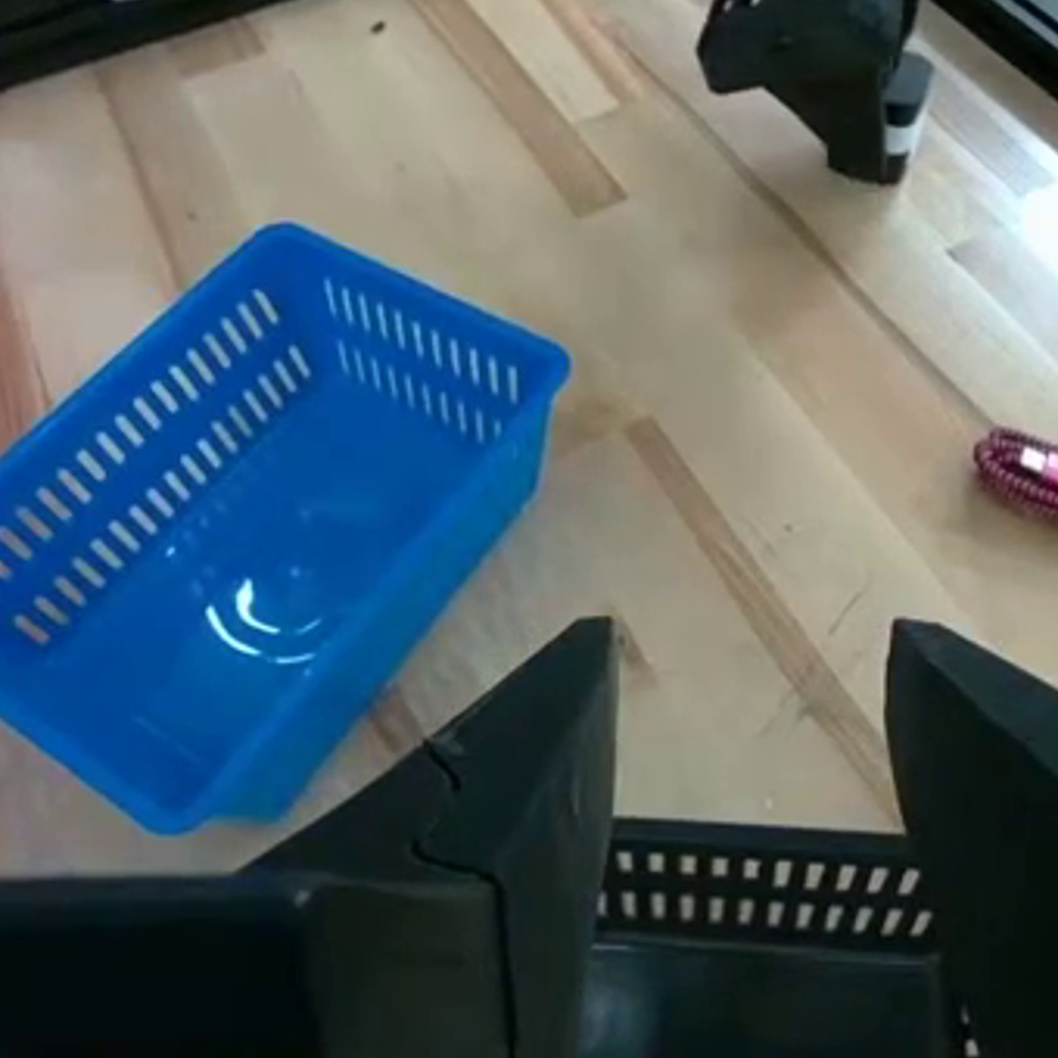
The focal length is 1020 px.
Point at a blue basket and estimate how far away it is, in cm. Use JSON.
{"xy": [216, 552], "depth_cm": 31.1}
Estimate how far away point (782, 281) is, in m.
0.372
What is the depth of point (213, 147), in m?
0.417
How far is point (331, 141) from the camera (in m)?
0.419
